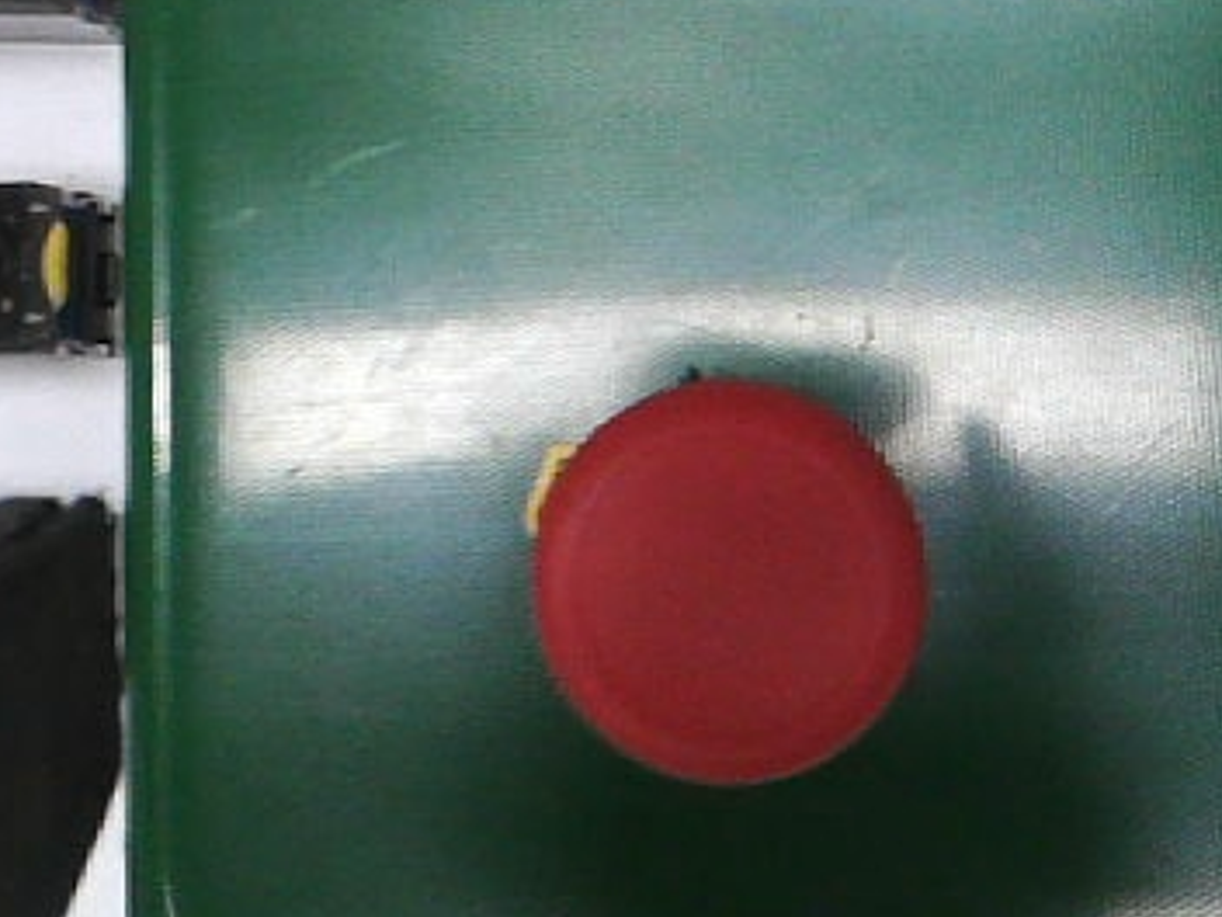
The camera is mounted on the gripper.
I'm about to grab the red button near (730, 554). How wide is it? Tell me briefly. The span of the red button near (730, 554) from edge to edge is 4 cm.
